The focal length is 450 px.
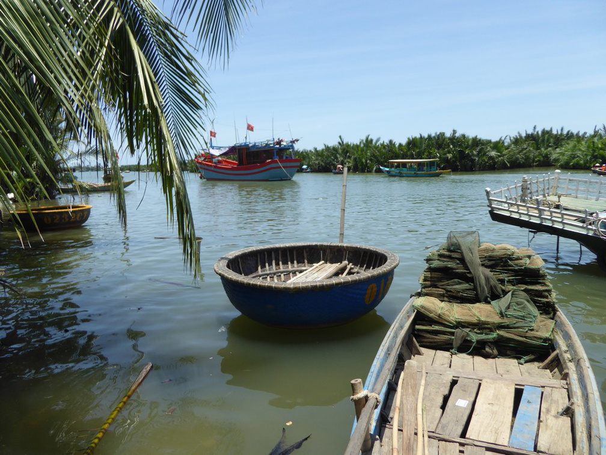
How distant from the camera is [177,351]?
18.4ft

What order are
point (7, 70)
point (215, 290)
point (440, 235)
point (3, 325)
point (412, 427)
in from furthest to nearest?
point (440, 235) → point (215, 290) → point (3, 325) → point (412, 427) → point (7, 70)

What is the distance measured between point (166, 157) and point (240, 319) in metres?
3.23

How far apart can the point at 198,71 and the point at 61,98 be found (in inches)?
90.4

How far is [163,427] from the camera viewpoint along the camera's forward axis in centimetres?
408

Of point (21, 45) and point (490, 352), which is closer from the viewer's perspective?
point (21, 45)

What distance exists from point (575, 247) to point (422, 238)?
12.1ft

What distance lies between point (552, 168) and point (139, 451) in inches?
2047

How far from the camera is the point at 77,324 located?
6.52 meters

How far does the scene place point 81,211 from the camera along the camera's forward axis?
15.6 metres

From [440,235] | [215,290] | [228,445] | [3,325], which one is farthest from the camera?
[440,235]

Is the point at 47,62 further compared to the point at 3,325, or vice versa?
the point at 3,325

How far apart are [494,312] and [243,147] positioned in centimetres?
4254

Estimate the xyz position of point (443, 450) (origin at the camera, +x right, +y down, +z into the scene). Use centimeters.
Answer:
(94, 149, 301)

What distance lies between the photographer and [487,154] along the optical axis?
49.8 metres

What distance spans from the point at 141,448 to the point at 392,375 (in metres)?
2.24

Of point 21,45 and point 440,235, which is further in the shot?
point 440,235

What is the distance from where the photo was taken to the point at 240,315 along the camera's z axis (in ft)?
22.2

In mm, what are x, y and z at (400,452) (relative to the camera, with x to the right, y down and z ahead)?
(621, 1435, 2879)

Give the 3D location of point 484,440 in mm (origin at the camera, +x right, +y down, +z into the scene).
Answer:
(1249, 1464, 3094)

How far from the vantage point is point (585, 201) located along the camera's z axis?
1070 cm

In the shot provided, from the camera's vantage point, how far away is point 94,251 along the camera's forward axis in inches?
474

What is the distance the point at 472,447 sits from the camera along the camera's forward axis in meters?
3.02
